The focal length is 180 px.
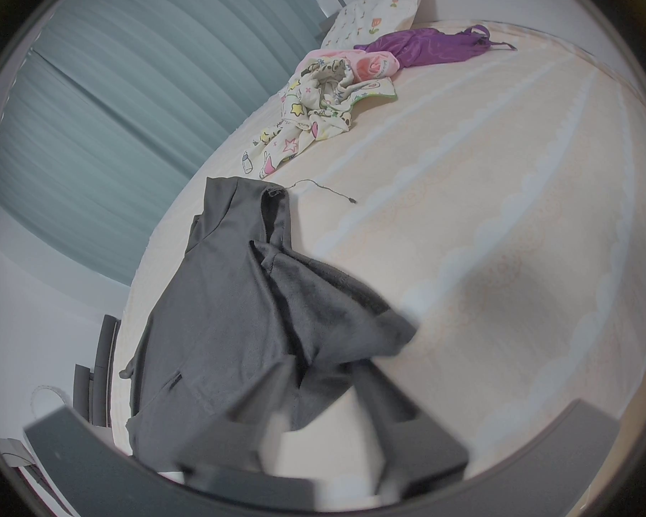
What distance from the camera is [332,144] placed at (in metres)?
0.210

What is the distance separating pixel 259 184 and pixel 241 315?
163mm

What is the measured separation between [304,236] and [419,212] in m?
0.094

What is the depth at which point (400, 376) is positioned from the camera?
0.264 feet

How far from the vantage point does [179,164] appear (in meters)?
1.128

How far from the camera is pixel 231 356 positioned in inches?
5.97

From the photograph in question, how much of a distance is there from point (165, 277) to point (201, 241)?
0.659 feet

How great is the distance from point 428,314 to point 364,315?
41 mm

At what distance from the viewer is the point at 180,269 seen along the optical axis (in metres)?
0.293

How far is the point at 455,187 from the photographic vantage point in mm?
108

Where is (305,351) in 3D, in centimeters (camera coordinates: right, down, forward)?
(-1.2, 6.6, 12.3)

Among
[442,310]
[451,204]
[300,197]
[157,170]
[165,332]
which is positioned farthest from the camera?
[157,170]

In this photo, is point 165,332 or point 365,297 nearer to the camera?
point 365,297

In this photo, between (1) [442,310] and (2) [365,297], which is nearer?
(1) [442,310]

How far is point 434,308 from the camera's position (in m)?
0.088

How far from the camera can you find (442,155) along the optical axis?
4.87 inches

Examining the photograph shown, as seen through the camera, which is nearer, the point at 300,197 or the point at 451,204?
the point at 451,204

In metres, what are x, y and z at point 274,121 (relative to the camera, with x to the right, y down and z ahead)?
(-0.131, -0.380, 0.433)

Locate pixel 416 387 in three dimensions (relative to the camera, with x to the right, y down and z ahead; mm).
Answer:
(47, 63, 74)

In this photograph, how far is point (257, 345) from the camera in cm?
14.0

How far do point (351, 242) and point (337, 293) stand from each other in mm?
38

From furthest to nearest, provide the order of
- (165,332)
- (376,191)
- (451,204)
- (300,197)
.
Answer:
(165,332) > (300,197) > (376,191) > (451,204)

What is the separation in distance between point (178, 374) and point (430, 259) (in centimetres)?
28.9
